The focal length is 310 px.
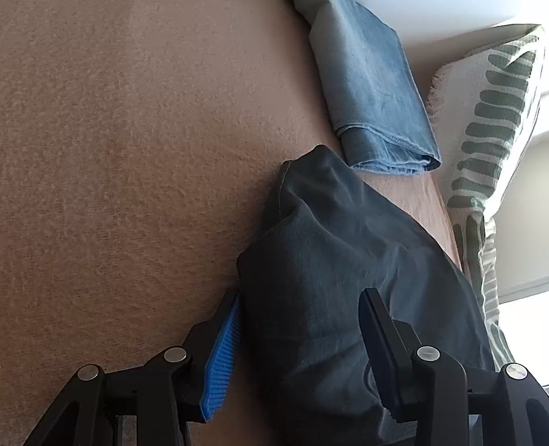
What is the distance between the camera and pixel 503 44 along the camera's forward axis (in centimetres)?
45.2

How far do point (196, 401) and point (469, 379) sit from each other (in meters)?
0.074

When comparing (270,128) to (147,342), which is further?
(270,128)

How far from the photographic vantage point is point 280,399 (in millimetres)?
109

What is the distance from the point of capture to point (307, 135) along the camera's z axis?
0.703 feet

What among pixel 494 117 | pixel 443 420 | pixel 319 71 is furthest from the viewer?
pixel 494 117

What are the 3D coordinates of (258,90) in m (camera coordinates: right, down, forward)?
(-0.012, -0.086, 0.185)

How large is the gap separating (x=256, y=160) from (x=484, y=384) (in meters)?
0.149

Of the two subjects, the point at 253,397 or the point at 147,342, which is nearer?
the point at 147,342

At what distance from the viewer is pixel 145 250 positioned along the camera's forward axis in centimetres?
10.8

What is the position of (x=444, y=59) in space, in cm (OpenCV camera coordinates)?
(39.2, -38.8, 56.3)

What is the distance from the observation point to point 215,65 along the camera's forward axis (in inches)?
6.38

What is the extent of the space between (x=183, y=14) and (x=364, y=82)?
17.3 centimetres

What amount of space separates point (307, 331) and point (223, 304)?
0.034 meters

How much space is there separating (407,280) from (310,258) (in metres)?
0.106

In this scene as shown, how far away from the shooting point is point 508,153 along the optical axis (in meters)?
0.514

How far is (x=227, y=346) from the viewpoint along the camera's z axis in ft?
0.312

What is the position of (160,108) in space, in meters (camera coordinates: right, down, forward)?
(-0.054, -0.052, 0.128)

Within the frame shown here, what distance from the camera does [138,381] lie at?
2.66 inches

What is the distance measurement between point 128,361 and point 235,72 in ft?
0.549

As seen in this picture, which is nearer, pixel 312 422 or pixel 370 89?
pixel 312 422

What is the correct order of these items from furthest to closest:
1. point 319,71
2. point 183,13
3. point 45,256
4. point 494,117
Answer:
point 494,117, point 319,71, point 183,13, point 45,256

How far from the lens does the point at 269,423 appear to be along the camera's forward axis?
4.64 inches
